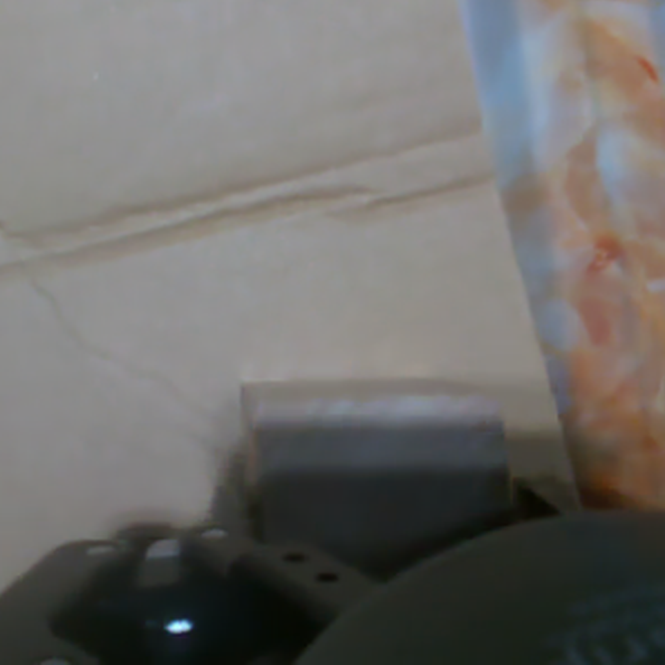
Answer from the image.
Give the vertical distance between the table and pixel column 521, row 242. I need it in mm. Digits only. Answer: 0
